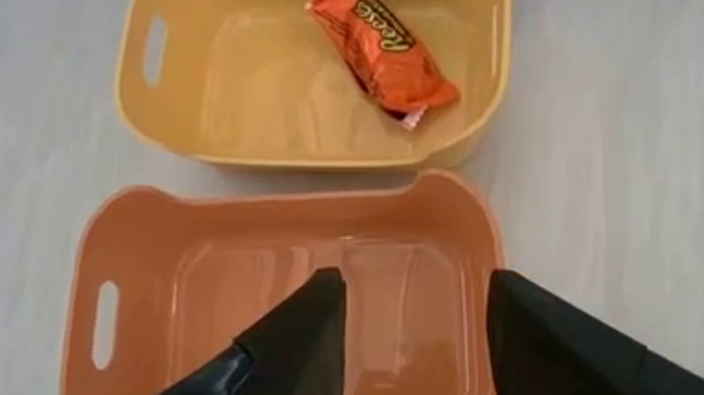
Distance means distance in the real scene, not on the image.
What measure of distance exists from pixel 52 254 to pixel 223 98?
0.379 ft

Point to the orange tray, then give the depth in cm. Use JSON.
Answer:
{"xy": [182, 302], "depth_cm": 26.4}

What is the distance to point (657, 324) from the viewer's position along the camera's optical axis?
233 millimetres

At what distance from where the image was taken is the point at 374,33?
0.260m

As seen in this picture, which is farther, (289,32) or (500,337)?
(289,32)

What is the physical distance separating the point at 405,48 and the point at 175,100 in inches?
4.20

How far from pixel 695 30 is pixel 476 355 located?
6.76 inches

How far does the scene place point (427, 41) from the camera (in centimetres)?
27.8

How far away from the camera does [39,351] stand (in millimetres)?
280

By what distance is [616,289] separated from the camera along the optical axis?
23.9 centimetres

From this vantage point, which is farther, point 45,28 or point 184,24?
point 45,28

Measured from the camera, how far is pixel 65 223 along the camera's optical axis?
11.67 inches

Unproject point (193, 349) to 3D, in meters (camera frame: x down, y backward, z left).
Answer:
(0.067, -0.258, 0.069)

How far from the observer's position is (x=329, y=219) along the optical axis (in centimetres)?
24.9

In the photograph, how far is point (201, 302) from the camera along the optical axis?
264 mm

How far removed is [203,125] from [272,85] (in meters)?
0.039

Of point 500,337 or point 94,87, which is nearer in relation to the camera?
point 500,337

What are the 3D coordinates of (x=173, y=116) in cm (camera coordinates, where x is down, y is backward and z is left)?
(-3.7, -26.8, 8.1)
